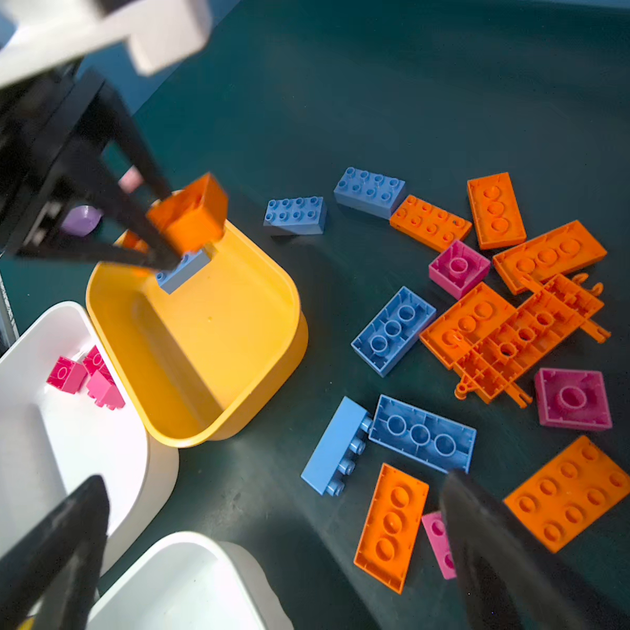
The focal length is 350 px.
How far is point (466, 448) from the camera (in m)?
0.242
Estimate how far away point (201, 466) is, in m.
0.321
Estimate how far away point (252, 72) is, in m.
0.552
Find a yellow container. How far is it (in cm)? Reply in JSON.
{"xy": [207, 346], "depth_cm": 37.1}
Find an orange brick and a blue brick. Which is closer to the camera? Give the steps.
Orange brick: pixel (581, 482), depth ≈ 21.4 cm
Blue brick: pixel (388, 337), depth ≈ 28.3 cm
Compare the depths: 21.4 < 28.3
Answer: orange brick
